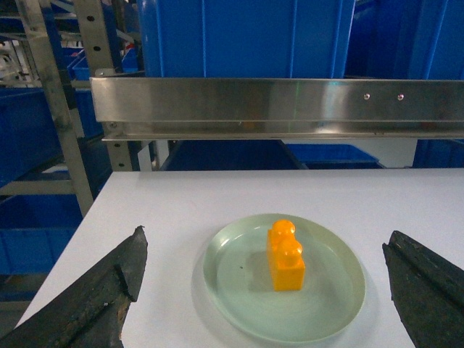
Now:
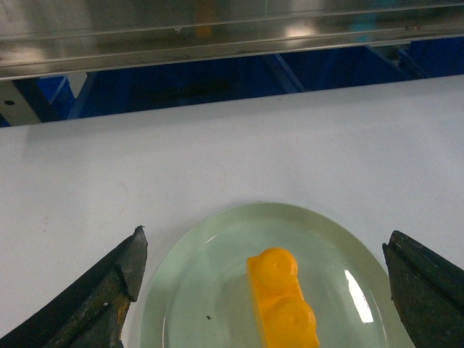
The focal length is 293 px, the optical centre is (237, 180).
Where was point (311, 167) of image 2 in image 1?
[314, 207]
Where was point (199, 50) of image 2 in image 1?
[249, 134]
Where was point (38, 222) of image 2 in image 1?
[142, 217]
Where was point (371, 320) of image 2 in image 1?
[343, 280]
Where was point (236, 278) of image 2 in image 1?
[260, 252]
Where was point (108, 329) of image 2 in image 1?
on the gripper
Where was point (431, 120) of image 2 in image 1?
[403, 191]
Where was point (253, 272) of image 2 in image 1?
[270, 229]
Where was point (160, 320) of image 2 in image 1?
[213, 264]
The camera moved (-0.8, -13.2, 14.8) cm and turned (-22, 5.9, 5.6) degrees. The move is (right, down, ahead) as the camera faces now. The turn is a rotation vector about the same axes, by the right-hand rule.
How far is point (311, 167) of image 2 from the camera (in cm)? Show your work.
Match in image 1: (314, 207)
Lens distortion: small
Corrected for the turn = (314, 207) rotated by (22, -5.9, -5.6) degrees = (281, 86)
Disparity in y = 86 − 167 = -81 px
Pixels from centre = 86 − 180 = -94 px
Depth = (focal length × move down − pixels from centre × move ahead) / disparity = (293 × (-13.2) − (-94) × 14.8) / (-81) = (-3867.6 − (-1391.2)) / (-81) = -2476.4 / (-81) = 30.6 cm
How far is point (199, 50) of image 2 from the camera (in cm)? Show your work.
Match in image 1: (249, 134)
Lens distortion: small
Corrected for the turn = (249, 134) rotated by (22, -5.9, -5.6) degrees = (207, 5)
Disparity in y = 5 − 50 = -45 px
Pixels from centre = 5 − 180 = -175 px
Depth = (focal length × move down − pixels from centre × move ahead) / disparity = (293 × (-13.2) − (-175) × 14.8) / (-45) = (-3867.6 − (-2590)) / (-45) = -1277.6 / (-45) = 28.4 cm
